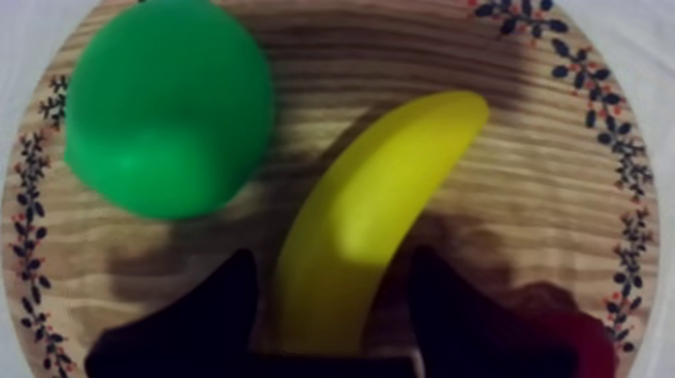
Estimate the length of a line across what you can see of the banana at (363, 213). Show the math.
Physical size ≈ 3.0 cm
Edge pixels: (315, 186), (405, 236)
Size in the image = √((405 - 315)² + (236 - 186)²) = 103 px
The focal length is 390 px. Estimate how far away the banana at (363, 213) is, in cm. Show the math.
Distance from the camera = focal length × physical size / size in the image = 390 × 3.0 / 103 = 11.4 cm
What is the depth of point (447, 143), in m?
0.110
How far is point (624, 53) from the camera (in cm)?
14.0
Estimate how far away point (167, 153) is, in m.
0.087
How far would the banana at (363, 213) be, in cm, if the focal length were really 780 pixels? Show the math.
Distance from the camera = focal length × physical size / size in the image = 780 × 3.0 / 103 = 22.7 cm
